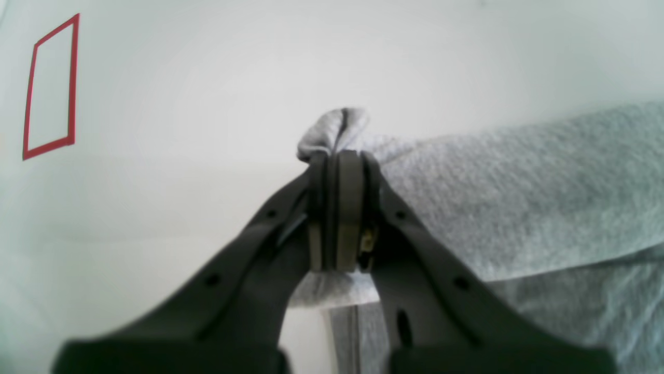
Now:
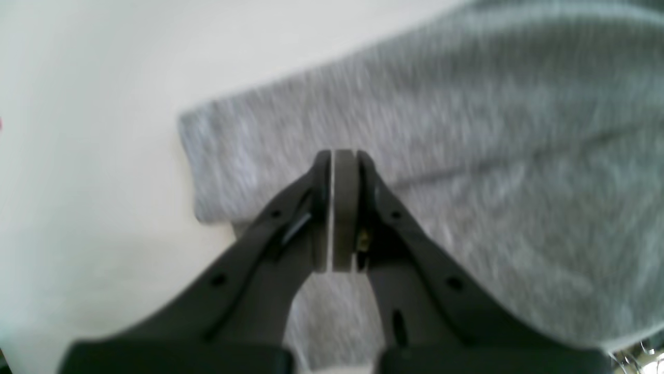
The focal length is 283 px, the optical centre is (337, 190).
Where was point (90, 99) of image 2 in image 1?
[194, 141]
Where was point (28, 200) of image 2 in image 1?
[77, 214]
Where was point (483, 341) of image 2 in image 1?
on the gripper
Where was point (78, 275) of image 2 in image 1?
[112, 313]
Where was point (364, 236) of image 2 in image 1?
on the gripper
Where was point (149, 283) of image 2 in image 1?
hidden
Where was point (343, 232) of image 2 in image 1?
on the gripper
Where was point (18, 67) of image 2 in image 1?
[116, 82]
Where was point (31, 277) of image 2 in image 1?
[48, 297]
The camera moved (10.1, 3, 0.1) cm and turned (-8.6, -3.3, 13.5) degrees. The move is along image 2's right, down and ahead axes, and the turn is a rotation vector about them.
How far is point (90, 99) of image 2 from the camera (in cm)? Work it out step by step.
Same point in image 1: (194, 141)
Lens distortion: small
Without the rotation = (194, 141) rotated by (8.6, 3.3, -13.5) degrees = (198, 132)
Disparity in x = 198 - 90 = 108 px
Pixels from centre = 198 - 337 = -139 px
Depth = (focal length · move right - pixels from centre · move ahead) / disparity = (283 · 10.1 - (-139) · 0.1) / 108 = (2858.3 - (-13.9)) / 108 = 2872.2 / 108 = 26.6 cm
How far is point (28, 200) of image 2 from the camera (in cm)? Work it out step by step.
Same point in image 1: (77, 214)
Lens distortion: too large to triangulate
Estimated depth ≈ 31.1 cm
